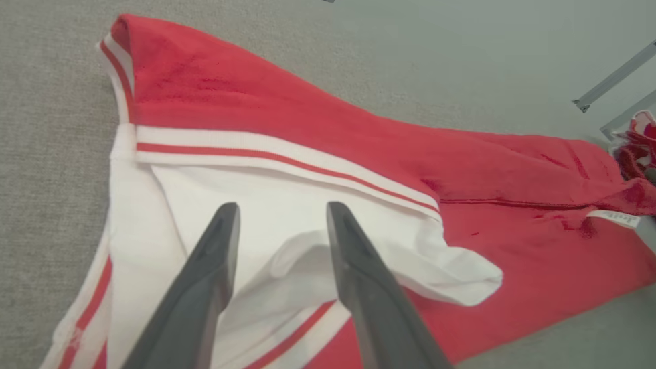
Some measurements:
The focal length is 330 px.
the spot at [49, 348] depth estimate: 0.097 metres.
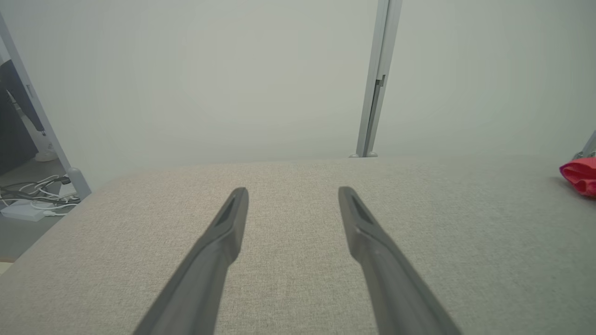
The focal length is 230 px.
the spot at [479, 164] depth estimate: 0.493 metres.
